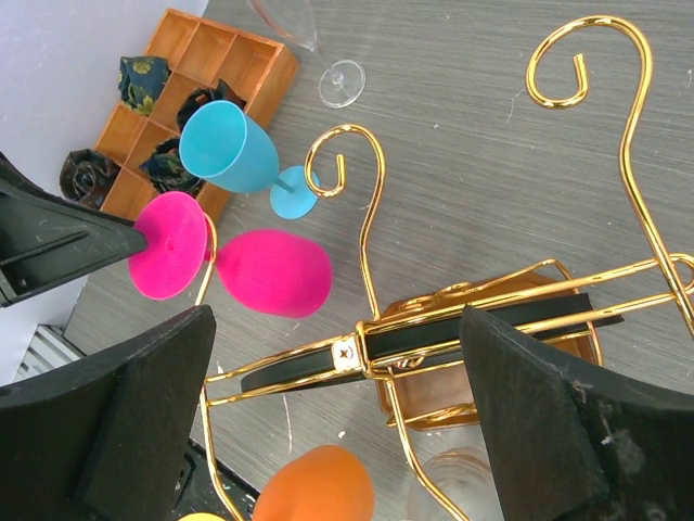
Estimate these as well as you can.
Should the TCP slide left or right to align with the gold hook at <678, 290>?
Right.
